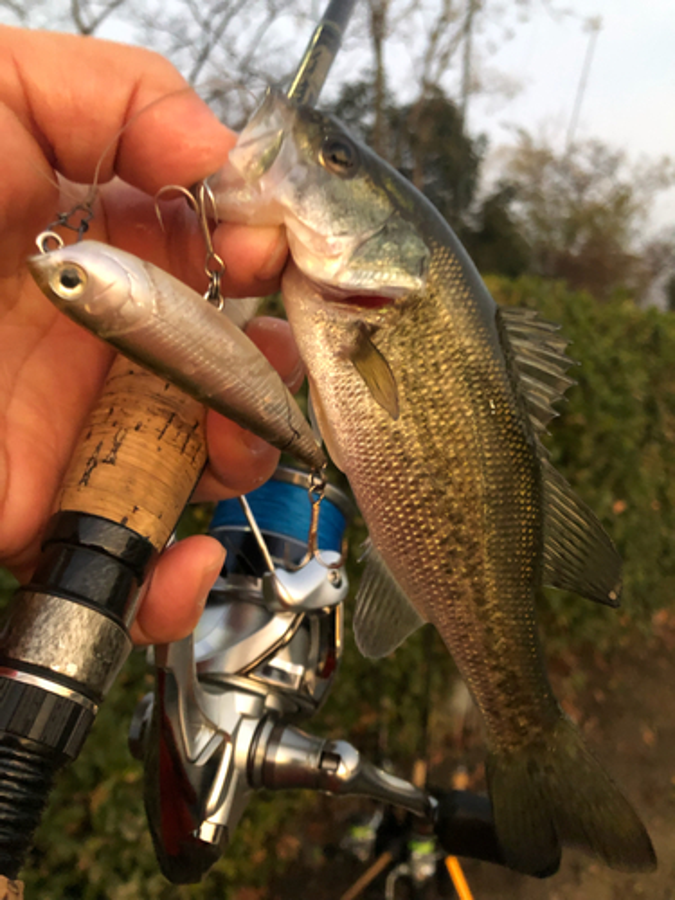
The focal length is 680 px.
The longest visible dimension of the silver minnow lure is 2.8 in.
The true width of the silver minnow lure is 0.7 in.
